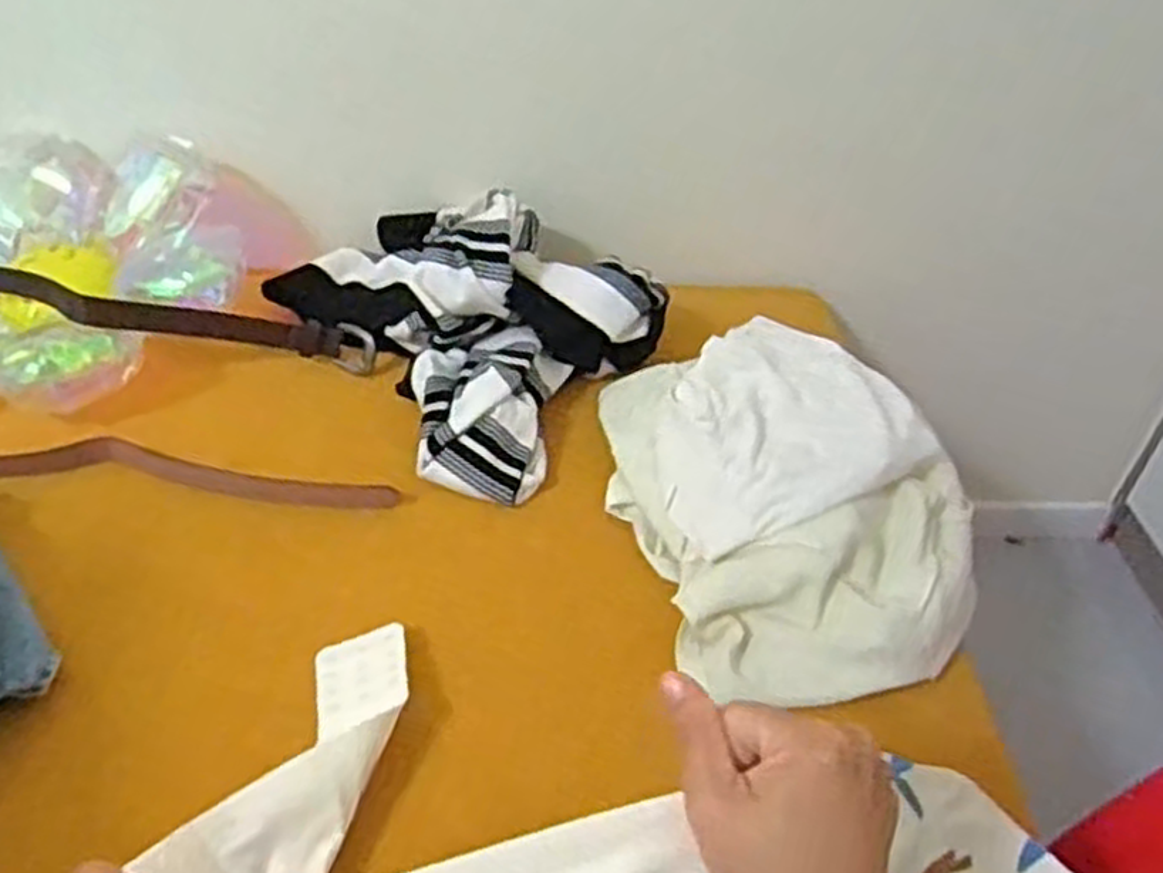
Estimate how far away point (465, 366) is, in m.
0.768
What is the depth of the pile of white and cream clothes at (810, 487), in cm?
71.8
